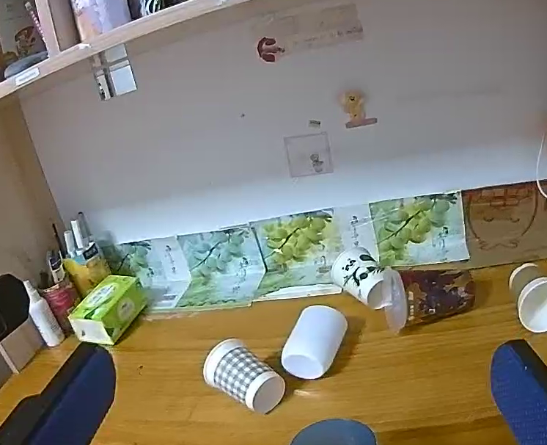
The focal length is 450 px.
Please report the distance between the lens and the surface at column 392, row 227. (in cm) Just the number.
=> 74.6
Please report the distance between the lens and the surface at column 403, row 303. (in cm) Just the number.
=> 54.6
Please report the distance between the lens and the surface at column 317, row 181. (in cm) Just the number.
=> 74.2
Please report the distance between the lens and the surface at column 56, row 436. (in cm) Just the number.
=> 8.6
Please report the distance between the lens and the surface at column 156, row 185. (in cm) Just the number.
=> 81.1
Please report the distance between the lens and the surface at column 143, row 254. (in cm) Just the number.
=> 88.6
